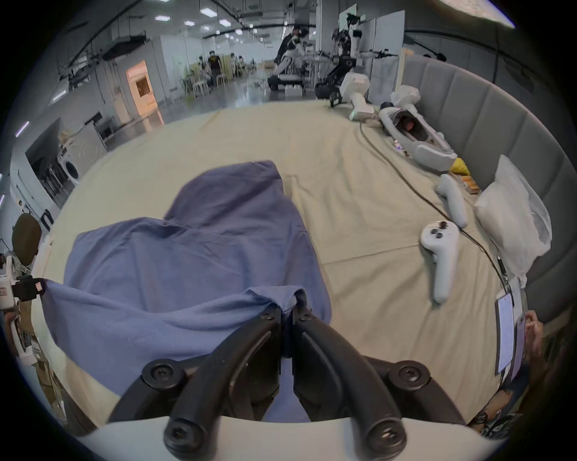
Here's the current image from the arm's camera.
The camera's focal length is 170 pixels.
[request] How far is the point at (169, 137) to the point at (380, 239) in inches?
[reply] 29.4 inches
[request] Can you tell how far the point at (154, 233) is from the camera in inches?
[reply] 8.8 inches
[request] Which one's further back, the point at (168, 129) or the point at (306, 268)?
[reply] the point at (168, 129)
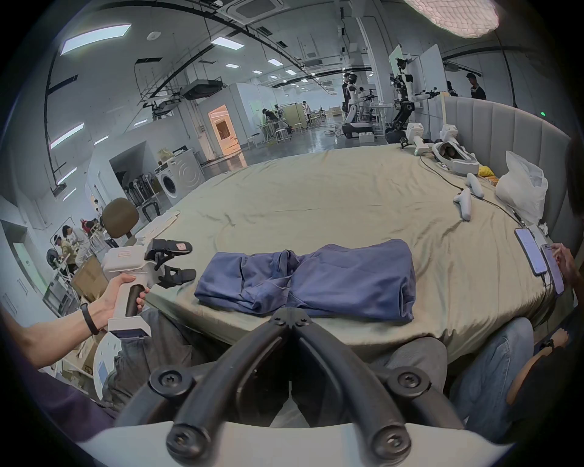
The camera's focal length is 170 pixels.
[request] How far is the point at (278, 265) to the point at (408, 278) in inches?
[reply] 8.9 inches
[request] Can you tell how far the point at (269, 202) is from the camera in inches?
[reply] 24.9 inches
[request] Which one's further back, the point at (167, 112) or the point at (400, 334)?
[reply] the point at (167, 112)
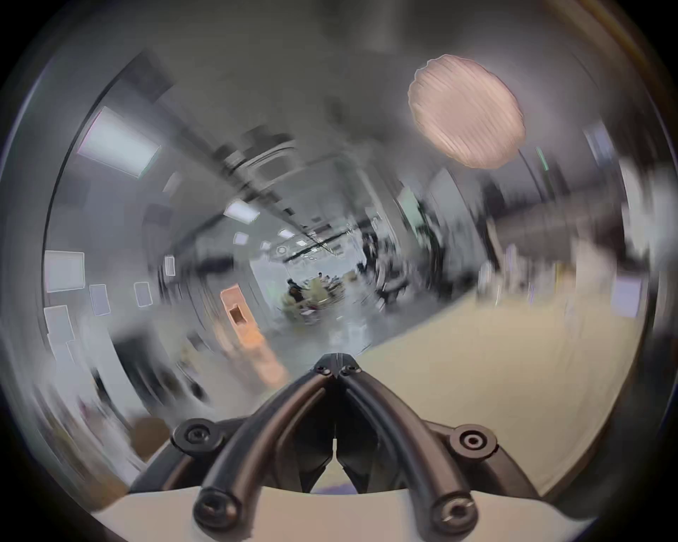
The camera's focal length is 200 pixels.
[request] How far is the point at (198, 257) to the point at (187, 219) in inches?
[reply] 63.4 inches
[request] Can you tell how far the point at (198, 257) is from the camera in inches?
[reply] 261.0 inches
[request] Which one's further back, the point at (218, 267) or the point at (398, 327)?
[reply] the point at (218, 267)
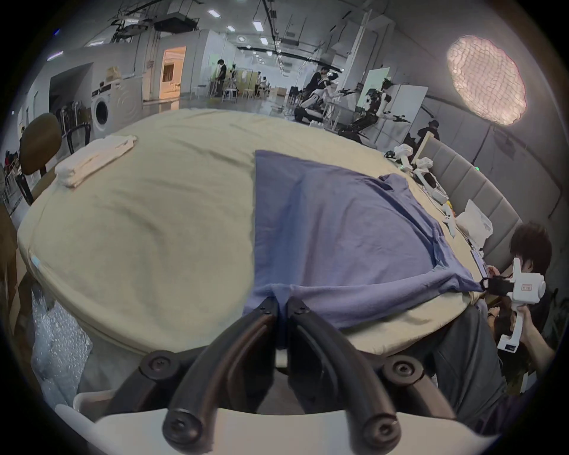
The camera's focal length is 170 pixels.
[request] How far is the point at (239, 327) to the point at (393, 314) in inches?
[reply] 8.7 inches
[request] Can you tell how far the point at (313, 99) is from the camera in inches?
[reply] 122.8 inches
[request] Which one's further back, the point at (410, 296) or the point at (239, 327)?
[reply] the point at (410, 296)
